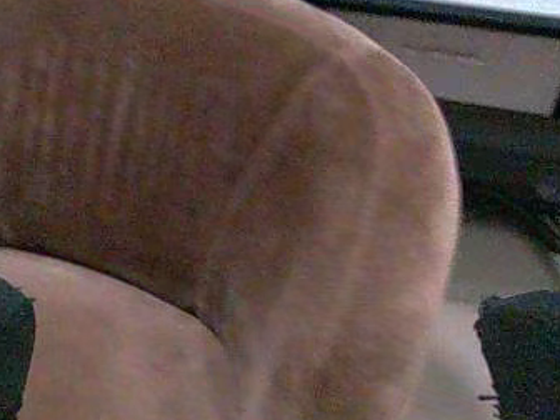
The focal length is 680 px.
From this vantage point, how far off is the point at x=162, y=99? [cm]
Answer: Depth: 75.8 centimeters.
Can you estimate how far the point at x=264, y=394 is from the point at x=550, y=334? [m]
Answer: Around 0.498 meters.
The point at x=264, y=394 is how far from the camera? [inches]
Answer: Around 22.4 inches.
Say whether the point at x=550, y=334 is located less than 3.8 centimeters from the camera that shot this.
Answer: no
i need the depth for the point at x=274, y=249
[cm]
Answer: It's 63.1 centimeters away.
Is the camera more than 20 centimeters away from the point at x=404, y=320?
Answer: yes
